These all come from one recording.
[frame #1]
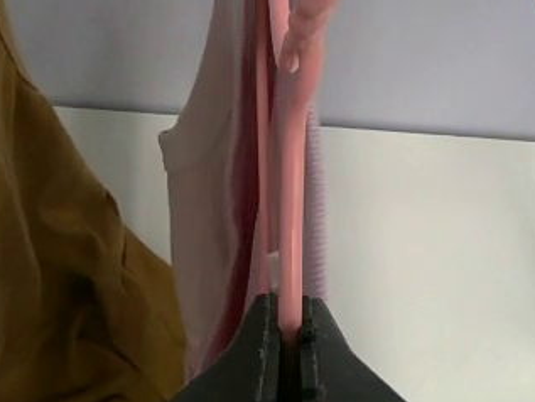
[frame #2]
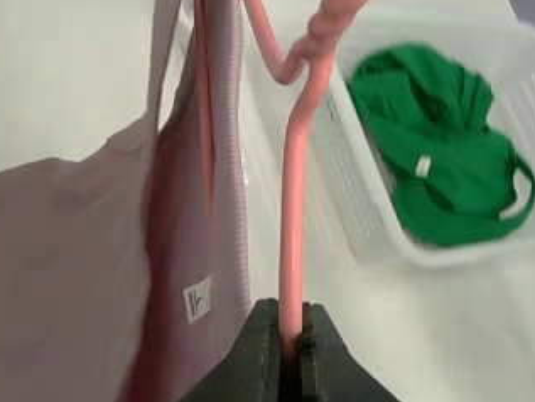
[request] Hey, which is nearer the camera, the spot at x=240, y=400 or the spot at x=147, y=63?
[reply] spot at x=240, y=400
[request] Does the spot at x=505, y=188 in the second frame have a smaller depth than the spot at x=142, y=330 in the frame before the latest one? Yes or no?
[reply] No.
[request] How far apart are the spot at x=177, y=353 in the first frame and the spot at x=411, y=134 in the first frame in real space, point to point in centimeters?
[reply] 28.7
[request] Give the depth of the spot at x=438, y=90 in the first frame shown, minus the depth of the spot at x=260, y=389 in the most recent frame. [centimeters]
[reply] 44.9
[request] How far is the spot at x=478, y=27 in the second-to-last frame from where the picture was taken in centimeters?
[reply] 45.9
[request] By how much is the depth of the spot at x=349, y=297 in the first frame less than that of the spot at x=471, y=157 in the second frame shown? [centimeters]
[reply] 10.5
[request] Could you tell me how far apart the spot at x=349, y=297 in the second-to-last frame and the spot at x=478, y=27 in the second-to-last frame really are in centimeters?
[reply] 23.0
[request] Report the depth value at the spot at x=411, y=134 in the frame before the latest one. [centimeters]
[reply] 60.1
